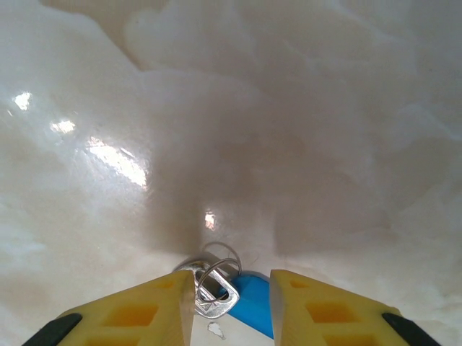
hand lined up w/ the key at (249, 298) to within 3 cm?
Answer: Yes.
